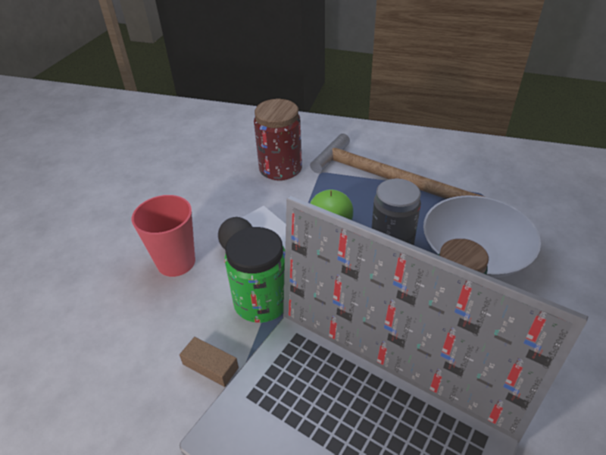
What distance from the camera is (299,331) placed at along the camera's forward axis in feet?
2.23

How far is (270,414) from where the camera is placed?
594 millimetres

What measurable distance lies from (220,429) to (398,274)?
275mm

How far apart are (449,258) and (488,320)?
13.8cm

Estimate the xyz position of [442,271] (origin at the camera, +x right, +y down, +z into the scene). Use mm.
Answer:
(140, 45, 505)

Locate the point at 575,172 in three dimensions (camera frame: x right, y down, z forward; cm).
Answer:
(50.8, -10.3, 93.3)

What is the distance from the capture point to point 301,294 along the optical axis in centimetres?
65.1

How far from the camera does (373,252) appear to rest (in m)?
0.54

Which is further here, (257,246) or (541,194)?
(541,194)

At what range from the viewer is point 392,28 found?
6.387 feet

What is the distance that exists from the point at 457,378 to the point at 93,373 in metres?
0.46

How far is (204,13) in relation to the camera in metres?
2.51

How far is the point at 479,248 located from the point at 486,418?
0.672 ft

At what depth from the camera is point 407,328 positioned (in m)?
0.57

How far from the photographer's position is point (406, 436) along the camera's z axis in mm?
569

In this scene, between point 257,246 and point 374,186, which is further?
point 374,186

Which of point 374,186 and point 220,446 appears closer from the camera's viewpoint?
point 220,446
